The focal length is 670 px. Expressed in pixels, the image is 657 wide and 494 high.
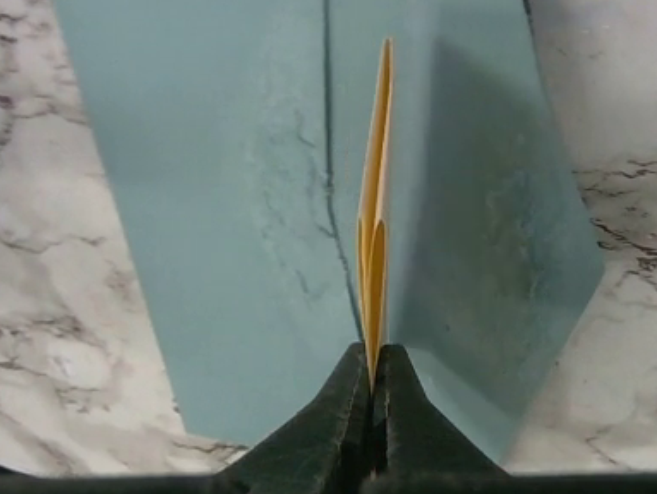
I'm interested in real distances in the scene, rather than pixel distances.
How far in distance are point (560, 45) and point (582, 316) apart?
0.248 feet

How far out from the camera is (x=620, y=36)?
5.83 inches

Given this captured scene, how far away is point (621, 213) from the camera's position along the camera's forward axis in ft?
0.546

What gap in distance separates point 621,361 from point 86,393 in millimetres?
230

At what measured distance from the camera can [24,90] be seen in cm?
23.7

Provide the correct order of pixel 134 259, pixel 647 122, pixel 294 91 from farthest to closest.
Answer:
pixel 134 259
pixel 294 91
pixel 647 122

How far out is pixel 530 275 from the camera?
0.184 metres

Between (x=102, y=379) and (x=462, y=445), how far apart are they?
243mm

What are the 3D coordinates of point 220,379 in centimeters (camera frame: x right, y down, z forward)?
(-4.1, 5.1, 26.5)

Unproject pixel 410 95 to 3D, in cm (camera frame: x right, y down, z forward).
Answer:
(2.2, -4.0, 17.6)

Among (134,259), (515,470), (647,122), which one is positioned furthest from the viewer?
(134,259)

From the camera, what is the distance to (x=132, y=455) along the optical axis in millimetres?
318

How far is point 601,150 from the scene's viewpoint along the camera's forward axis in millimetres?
161

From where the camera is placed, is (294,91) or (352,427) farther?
(294,91)

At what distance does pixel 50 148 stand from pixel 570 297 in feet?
0.594

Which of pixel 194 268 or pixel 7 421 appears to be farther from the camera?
pixel 7 421

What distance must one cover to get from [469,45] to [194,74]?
8.3 cm

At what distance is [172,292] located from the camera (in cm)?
25.2

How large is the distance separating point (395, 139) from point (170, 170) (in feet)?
0.263

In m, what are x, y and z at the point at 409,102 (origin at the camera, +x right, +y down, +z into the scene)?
(0.021, -0.038, 0.177)

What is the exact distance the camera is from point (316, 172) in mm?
201

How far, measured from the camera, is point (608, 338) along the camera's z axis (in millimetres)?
184

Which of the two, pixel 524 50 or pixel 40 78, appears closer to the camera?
pixel 524 50
